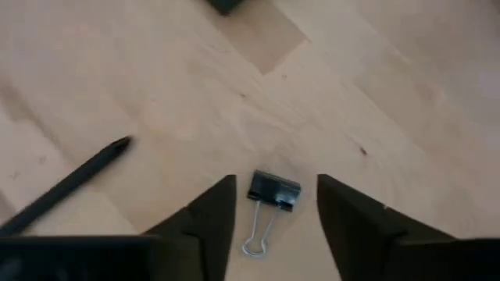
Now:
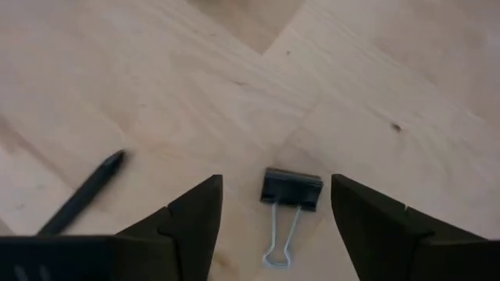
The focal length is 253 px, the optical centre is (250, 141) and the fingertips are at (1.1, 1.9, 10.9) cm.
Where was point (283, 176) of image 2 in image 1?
[268, 179]
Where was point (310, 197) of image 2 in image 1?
[289, 199]
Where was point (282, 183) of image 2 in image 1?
[267, 185]
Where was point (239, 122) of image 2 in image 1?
[237, 128]
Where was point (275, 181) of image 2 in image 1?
[262, 182]
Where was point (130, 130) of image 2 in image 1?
[138, 120]
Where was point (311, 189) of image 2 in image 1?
[290, 192]
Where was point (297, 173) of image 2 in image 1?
[280, 178]
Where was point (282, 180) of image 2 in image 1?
[269, 182]
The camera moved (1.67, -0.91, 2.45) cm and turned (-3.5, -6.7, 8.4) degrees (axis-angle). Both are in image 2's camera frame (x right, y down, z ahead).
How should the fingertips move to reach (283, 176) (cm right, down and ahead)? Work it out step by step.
Same point in image 1: (268, 179)
Lens distortion: small
Without the rotation = (268, 179) rotated by (3.5, 6.7, -8.4) degrees = (302, 159)
Parallax in x = 302 - 283 = 19 px
Pixels from centre = 302 - 250 = 52 px
Depth = (focal length * move right - pixels from centre * move ahead) / parallax = (253 * 1.67 - 52 * 2.45) / 19 = (422.51 - 127.4) / 19 = 295.11 / 19 = 15.5 cm
Right of the camera = (x - centre x) * depth / focal length = (283 - 250) * 15.5 / 253 = 2.0 cm
Down from the camera = (y - centre y) * depth / focal length = (176 - 141) * 15.5 / 253 = 2.1 cm
From the fingertips = (right, down, depth) - fingertips = (2.0, 2.1, 15.5) - (1.1, 1.9, 10.9) = (0.9, 0.2, 4.6) cm
Would the fingertips close on that exact spot? no
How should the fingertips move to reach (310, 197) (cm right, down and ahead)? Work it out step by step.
Same point in image 1: (289, 199)
Lens distortion: small
Without the rotation = (289, 199) rotated by (3.5, 6.7, -8.4) degrees = (326, 176)
Parallax in y = 176 - 197 = -21 px
Pixels from centre = 176 - 141 = 35 px
Depth = (focal length * move down - pixels from centre * move ahead) / parallax = (253 * (-0.91) - 35 * 2.45) / (-21) = (-230.23 - 85.75) / (-21) = -315.98 / (-21) = 15.0 cm
Right of the camera = (x - centre x) * depth / focal length = (310 - 250) * 15.0 / 253 = 3.6 cm
Down from the camera = (y - centre y) * depth / focal length = (197 - 141) * 15.0 / 253 = 3.3 cm
From the fingertips = (right, down, depth) - fingertips = (3.6, 3.3, 15.0) - (1.1, 1.9, 10.9) = (2.5, 1.4, 4.1) cm
Would the fingertips close on that exact spot? no
